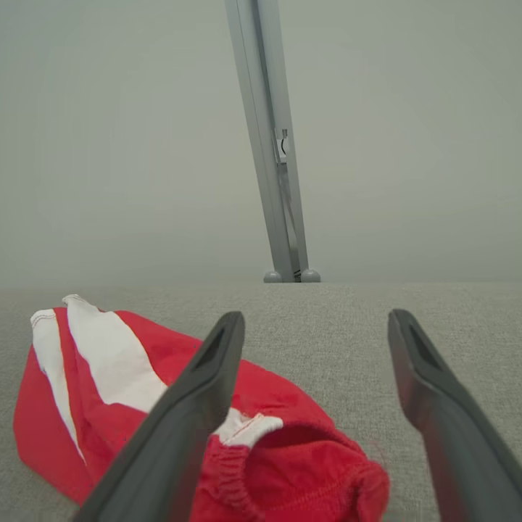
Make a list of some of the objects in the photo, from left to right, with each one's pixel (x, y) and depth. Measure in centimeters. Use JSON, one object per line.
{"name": "red and white garment", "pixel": [91, 375], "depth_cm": 22.5}
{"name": "metal frame post", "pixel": [254, 27], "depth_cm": 52.7}

